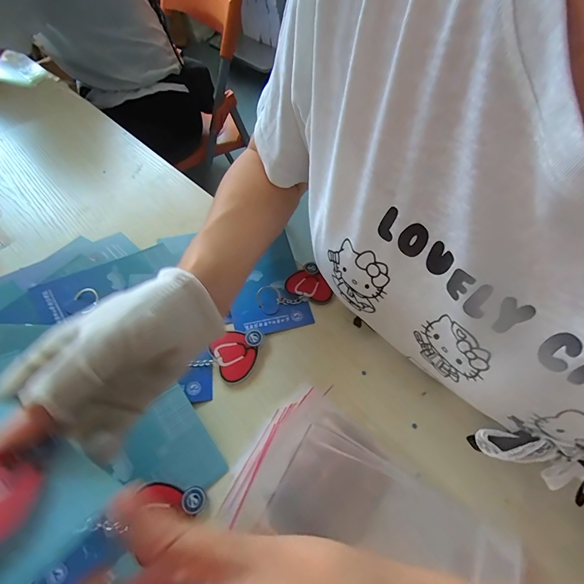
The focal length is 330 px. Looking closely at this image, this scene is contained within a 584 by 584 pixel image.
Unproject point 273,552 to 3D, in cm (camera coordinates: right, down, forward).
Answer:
(-0.7, 10.0, 12.9)

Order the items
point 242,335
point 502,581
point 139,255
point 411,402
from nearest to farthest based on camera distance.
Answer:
point 502,581 → point 411,402 → point 242,335 → point 139,255

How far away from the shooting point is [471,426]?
274 mm

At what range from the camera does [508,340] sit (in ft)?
0.597

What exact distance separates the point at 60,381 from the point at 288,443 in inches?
6.82

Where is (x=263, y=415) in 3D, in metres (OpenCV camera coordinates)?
(-0.024, 0.105, 0.284)

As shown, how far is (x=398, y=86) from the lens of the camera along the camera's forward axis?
0.165m

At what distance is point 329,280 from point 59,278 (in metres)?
0.271

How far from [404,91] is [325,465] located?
0.258 metres

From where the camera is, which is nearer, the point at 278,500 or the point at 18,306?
the point at 278,500

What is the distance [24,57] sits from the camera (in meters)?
0.787

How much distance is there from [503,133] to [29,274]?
40.6 centimetres

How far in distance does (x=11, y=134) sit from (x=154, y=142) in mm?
441

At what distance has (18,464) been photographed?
0.145 metres

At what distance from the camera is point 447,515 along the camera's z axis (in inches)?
9.45

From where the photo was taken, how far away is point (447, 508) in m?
0.243

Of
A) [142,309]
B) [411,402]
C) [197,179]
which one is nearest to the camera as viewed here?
[142,309]

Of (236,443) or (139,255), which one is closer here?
(236,443)

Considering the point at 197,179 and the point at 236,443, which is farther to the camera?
the point at 197,179

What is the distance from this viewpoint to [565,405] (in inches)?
6.80

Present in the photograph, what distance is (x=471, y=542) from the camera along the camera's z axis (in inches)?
8.97

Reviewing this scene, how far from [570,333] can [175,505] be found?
10.73 inches

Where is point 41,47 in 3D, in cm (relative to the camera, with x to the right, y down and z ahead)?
(-60.0, -58.6, 80.0)
